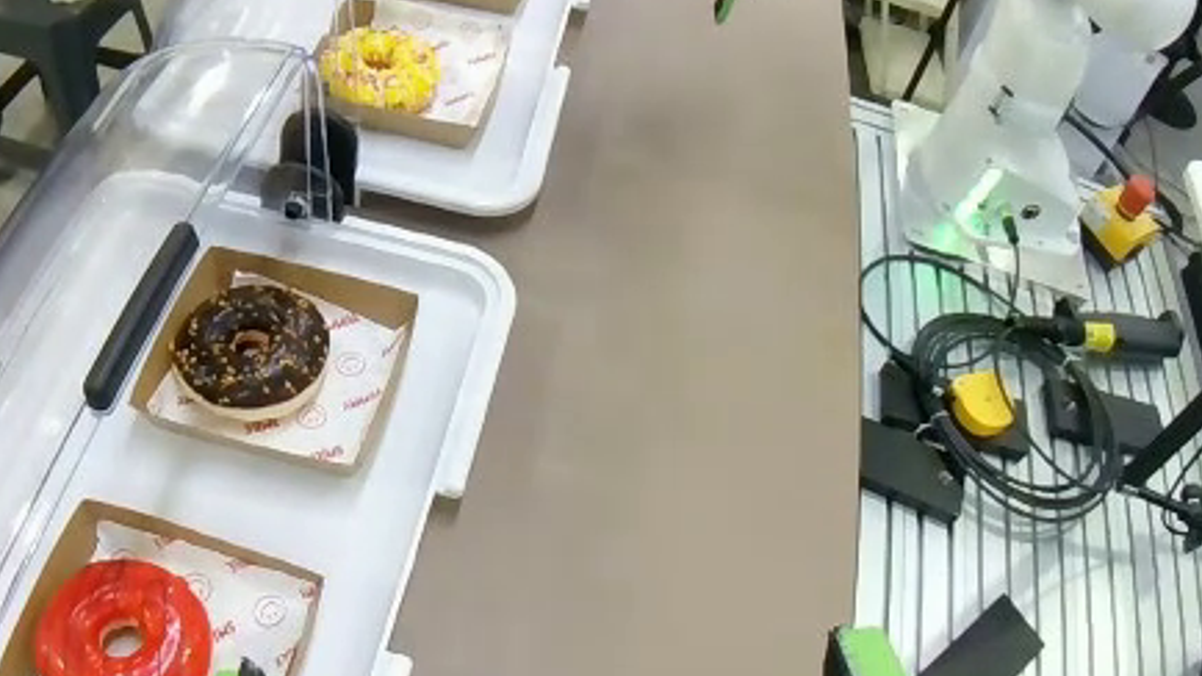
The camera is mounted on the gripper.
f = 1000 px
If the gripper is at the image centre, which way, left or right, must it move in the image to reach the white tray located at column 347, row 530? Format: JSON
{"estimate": "left"}

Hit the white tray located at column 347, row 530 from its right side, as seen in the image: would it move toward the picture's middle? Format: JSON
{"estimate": "no"}

